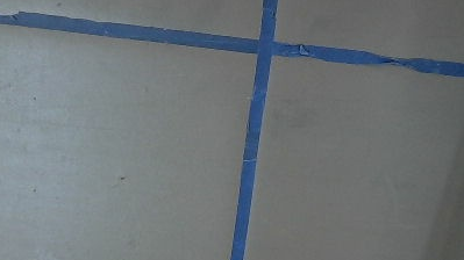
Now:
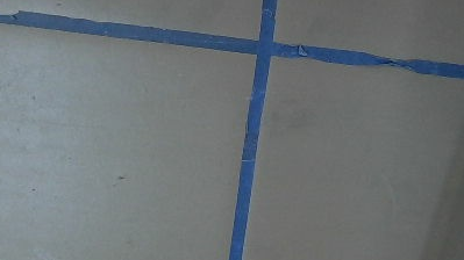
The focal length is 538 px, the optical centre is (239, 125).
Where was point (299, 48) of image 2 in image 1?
[300, 47]
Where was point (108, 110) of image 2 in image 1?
[109, 111]
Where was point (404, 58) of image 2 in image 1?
[405, 57]
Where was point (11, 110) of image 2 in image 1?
[11, 111]
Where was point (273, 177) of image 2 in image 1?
[275, 176]
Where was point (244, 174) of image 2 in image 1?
[246, 174]
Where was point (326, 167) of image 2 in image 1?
[327, 167]
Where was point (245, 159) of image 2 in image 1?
[247, 159]
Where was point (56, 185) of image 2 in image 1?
[57, 185]
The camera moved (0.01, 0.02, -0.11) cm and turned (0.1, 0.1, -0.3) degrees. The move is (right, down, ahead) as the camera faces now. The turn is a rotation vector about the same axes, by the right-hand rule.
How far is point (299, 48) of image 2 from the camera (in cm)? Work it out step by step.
Same point in image 1: (300, 47)
Lens distortion: small
Corrected for the turn = (300, 47) rotated by (-0.1, -0.1, 0.3) degrees = (299, 48)
Disparity in x = 299 - 299 = 0 px, too small to triangulate
Estimated depth ~ 38.3 cm
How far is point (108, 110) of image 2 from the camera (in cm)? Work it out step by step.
Same point in image 1: (109, 111)
Lens distortion: small
Corrected for the turn = (109, 111) rotated by (-0.1, -0.1, 0.3) degrees = (108, 111)
Disparity in y = 111 - 110 = 1 px, too small to triangulate
Estimated depth ~ 39.3 cm
